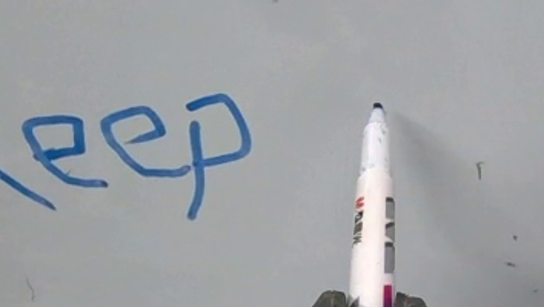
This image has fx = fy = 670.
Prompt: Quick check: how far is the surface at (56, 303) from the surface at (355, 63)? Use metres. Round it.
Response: I get 0.15 metres.

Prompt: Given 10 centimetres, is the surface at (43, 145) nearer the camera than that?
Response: No

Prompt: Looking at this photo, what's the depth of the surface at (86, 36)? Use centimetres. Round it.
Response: Around 21 centimetres.

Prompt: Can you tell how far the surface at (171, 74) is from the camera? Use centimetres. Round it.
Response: Roughly 21 centimetres.

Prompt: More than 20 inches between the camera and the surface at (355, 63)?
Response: No

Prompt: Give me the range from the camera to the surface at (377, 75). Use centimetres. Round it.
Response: Around 21 centimetres.

